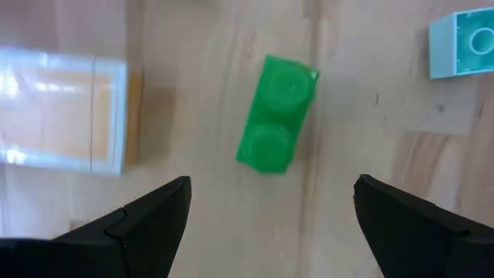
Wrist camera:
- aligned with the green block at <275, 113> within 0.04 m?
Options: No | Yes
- Yes
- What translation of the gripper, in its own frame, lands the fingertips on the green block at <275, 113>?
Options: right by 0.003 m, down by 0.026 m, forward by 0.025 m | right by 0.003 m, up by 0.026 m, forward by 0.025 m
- right by 0.003 m, up by 0.026 m, forward by 0.025 m
